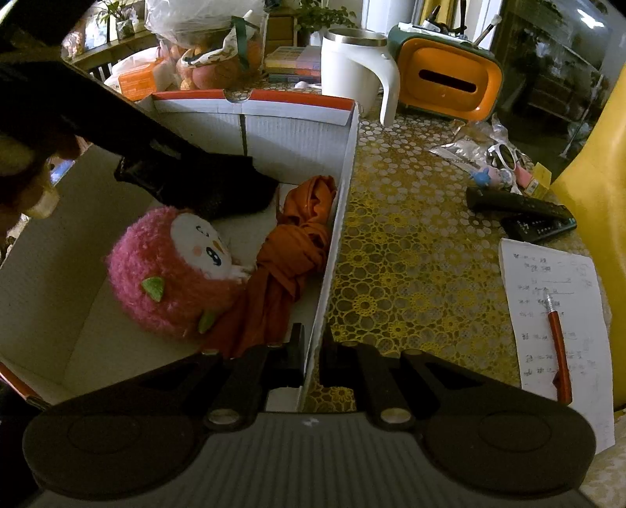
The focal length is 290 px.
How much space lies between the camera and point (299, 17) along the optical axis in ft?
3.80

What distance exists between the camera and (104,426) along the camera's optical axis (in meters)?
0.04

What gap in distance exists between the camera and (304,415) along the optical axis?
2.21 inches

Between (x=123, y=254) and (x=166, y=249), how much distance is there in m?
0.03

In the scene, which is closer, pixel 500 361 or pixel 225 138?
pixel 500 361

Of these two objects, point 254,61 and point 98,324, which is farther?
point 254,61

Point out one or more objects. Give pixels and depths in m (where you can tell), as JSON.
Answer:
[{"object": "yellow lace-patterned tablecloth", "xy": [411, 254]}, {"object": "red pen", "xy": [558, 352]}, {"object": "orange tissue holder", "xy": [450, 78], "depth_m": 0.356}, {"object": "knotted orange cloth", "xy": [297, 250], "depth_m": 0.197}]

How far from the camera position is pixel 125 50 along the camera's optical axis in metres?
1.20

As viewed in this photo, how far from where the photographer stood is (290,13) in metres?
1.14

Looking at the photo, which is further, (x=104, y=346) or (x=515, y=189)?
(x=515, y=189)

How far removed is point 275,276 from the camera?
193 millimetres

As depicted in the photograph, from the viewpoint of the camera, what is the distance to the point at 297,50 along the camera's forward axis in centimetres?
49.1

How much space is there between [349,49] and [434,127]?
19.5 centimetres

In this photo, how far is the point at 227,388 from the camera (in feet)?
0.22

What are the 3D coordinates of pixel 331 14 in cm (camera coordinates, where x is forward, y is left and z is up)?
(117.1, -10.9, 135.0)

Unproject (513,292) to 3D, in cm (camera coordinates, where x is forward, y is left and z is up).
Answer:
(24.0, -20.2, -3.1)

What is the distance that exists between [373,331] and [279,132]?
19.2 cm

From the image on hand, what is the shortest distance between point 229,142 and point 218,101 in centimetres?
4.6
